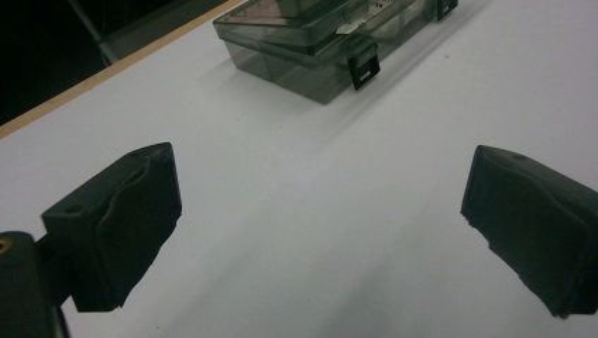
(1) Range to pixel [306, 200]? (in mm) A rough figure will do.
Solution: 176
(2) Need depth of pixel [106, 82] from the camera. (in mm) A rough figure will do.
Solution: 359
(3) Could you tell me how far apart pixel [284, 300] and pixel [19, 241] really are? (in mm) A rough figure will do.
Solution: 105
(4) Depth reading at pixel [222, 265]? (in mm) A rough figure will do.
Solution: 160
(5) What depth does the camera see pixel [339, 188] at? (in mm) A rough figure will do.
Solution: 177
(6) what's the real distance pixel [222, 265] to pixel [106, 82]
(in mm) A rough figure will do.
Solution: 313
